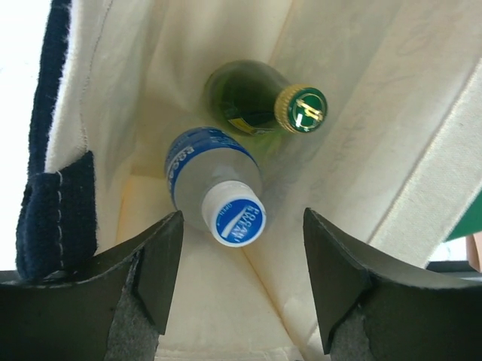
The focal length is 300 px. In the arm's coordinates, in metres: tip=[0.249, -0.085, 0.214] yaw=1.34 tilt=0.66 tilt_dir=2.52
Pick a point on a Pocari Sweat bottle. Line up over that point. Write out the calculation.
Pocari Sweat bottle: at (213, 176)
Going straight down, the gripper lands at: (241, 218)
Error right in the image ≈ -0.009 m
Error up in the image ≈ 0.015 m
Image right, in the arm's axes = (cos(yaw), sin(yaw)) = (cos(1.34), sin(1.34)) = (0.229, 0.973)
Image up, in the arm's axes = (-sin(yaw), cos(yaw)) = (-0.973, 0.229)
Move = error right · image right + error up · image up = -0.009 · (0.229, 0.973) + 0.015 · (-0.973, 0.229) = (-0.017, -0.005) m
Goal = tip + move = (0.249, -0.085) + (-0.017, -0.005) = (0.232, -0.090) m
Distance to move = √((-0.017)² + (-0.005)²) = 0.018 m
Lined up to begin with (within 0.02 m)? 0.018 < 0.02, so yes
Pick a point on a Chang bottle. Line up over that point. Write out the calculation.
Chang bottle: at (248, 95)
Going straight down, the gripper lands at: (241, 218)
Error right in the image ≈ 0.030 m
Error up in the image ≈ 0.060 m
Image right, in the arm's axes = (cos(yaw), sin(yaw)) = (cos(1.34), sin(1.34)) = (0.229, 0.973)
Image up, in the arm's axes = (-sin(yaw), cos(yaw)) = (-0.973, 0.229)
Move = error right · image right + error up · image up = 0.030 · (0.229, 0.973) + 0.060 · (-0.973, 0.229) = (-0.052, 0.043) m
Goal = tip + move = (0.249, -0.085) + (-0.052, 0.043) = (0.197, -0.042) m
Distance to move = √((-0.052)² + 0.043²) = 0.067 m
Lined up to begin with (within 0.02 m)? 0.067 ≥ 0.02, so no
